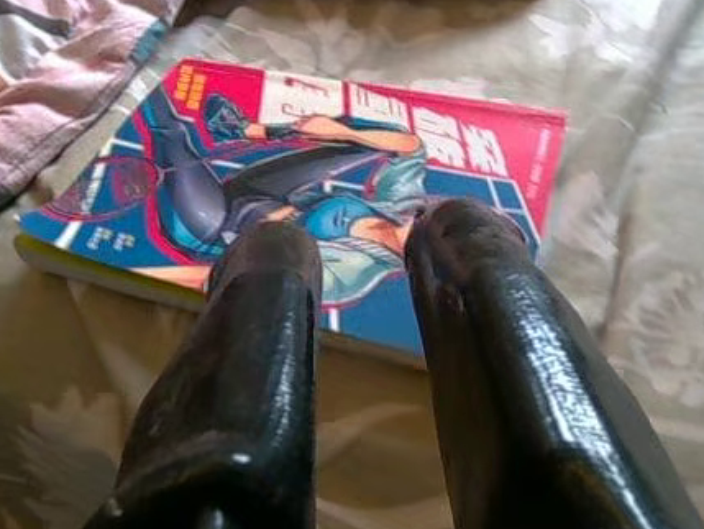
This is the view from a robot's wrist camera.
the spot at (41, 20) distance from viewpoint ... 36.1 cm
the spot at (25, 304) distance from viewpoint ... 29.3 cm
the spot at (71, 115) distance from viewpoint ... 33.8 cm
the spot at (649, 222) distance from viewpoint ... 27.6 cm
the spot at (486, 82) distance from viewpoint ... 35.0 cm
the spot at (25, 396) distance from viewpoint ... 29.1 cm
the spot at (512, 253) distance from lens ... 7.6 cm
